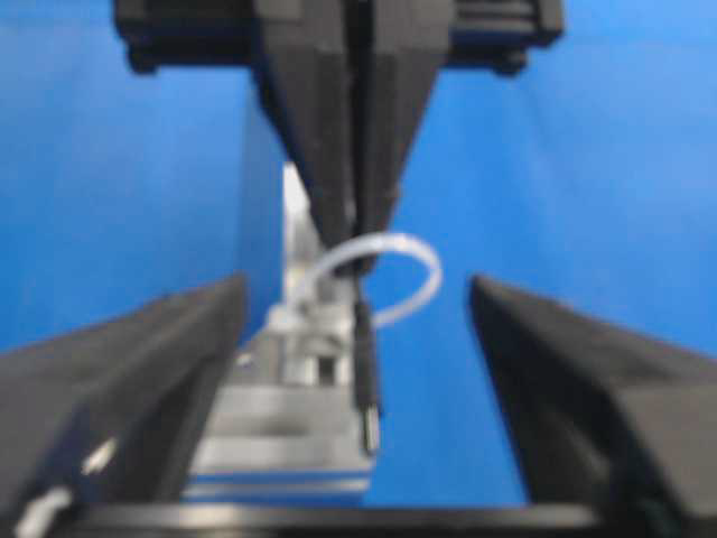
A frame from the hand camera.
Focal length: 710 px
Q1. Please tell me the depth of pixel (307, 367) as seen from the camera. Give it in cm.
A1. About 24.3 centimeters.

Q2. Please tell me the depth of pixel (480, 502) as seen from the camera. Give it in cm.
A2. About 24.9 centimeters.

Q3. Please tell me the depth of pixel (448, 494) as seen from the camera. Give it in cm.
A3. About 24.9 centimeters.

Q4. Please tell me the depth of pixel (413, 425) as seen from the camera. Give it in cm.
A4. About 26.4 centimeters.

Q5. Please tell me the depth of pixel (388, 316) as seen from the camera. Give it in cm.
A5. About 24.2 centimeters.

